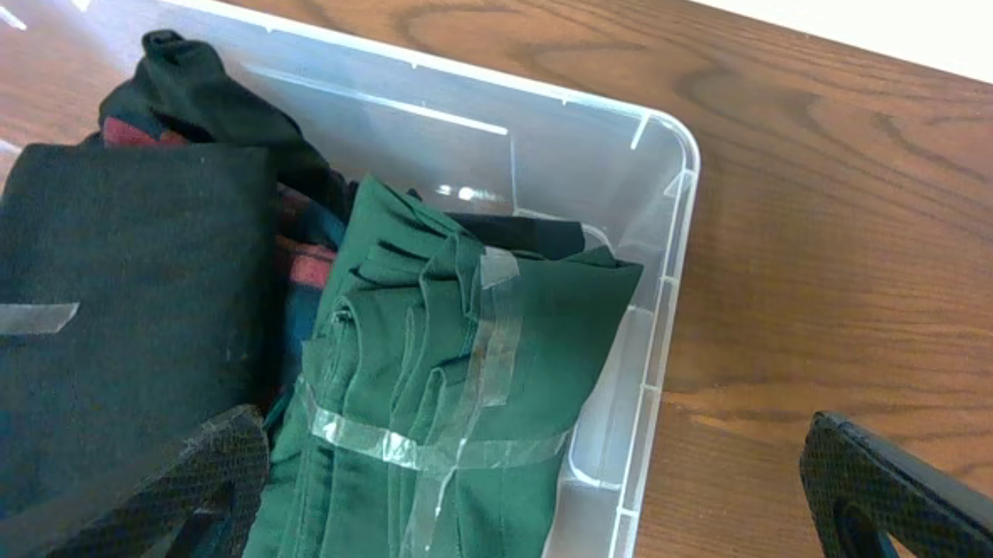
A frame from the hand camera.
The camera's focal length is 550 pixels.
Prompt: Before grasping the container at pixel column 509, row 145, does the gripper need to go left?
Response: yes

Prompt: On which side, left or right, of the fingers is the green garment at pixel column 387, row 355?
Response: left

Prompt: Forward distance along the gripper's pointing direction, fingertips to the container?
Response: 25.5 cm

Prompt: How much further along its pointing direction must the tool tip go to reach the level of the green garment at pixel column 387, row 355?
Response: 9.6 cm

Prompt: How far apart are the fingertips and the black garment at pixel column 136, row 224?
Response: 21.5 cm

